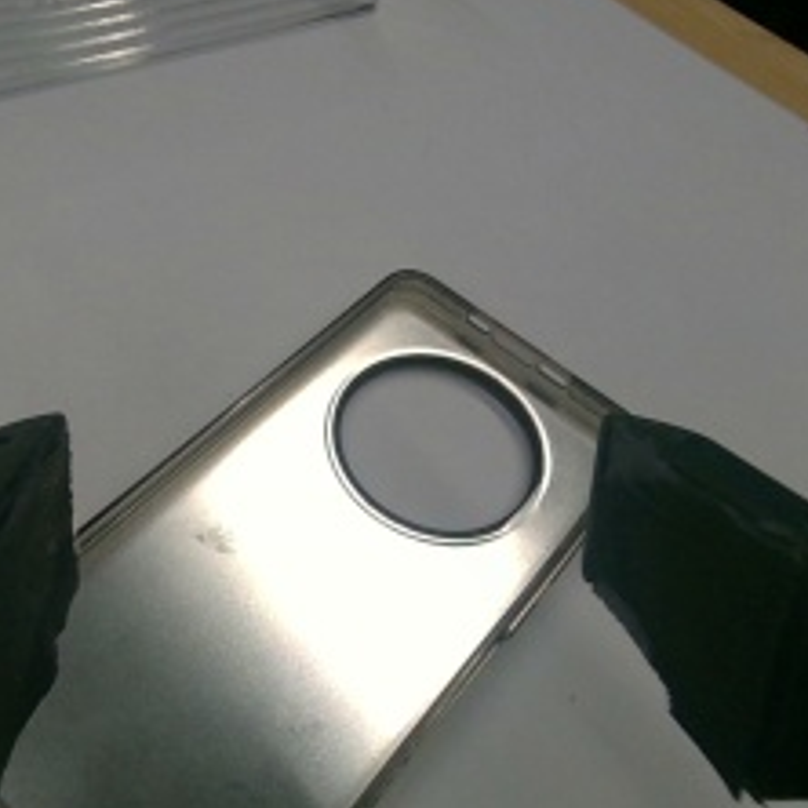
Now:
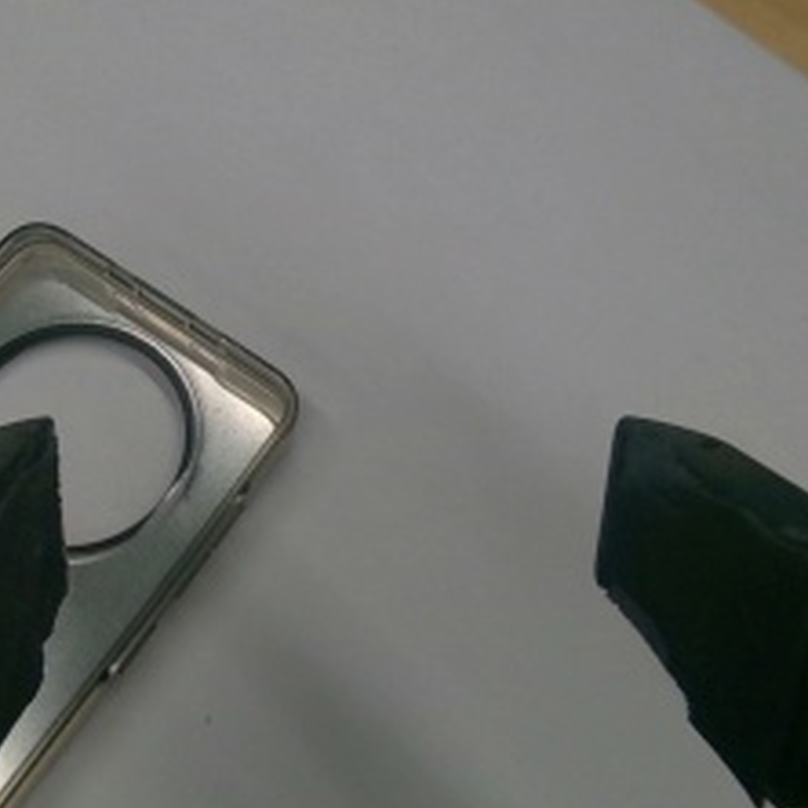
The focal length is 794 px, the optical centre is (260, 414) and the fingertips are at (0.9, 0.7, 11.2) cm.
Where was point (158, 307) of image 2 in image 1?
[509, 346]
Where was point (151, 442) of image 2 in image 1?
[502, 454]
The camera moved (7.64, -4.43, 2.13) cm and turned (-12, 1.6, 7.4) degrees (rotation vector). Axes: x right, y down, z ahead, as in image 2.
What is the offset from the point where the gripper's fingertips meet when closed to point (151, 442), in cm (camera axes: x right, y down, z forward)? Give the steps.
Same point in image 1: (502, 454)
Lens distortion: small
With the camera's turn undone = (502, 454) rotated by (12, -1.6, -7.4) degrees = (474, 257)
Shift in x = 474 - 151 = 323 px
Pixels from centre = 474 - 260 = 214 px
Depth = (focal length * move right - pixels from centre * move ahead) / shift = (794 * 7.64 - 214 * 2.13) / 323 = (6066.16 - 455.82) / 323 = 5610.34 / 323 = 17.4 cm
Right of the camera = (x - centre x) * depth / focal length = (151 - 260) * 17.4 / 794 = -2.4 cm
Down from the camera = (y - centre y) * depth / focal length = (442 - 414) * 17.4 / 794 = 0.6 cm
Offset = (right, down, depth) - fingertips = (-2.4, 0.6, 17.4) - (0.9, 0.7, 11.2) = (-3.3, -0.1, 6.2) cm
Would closing now pinch that exact spot? no
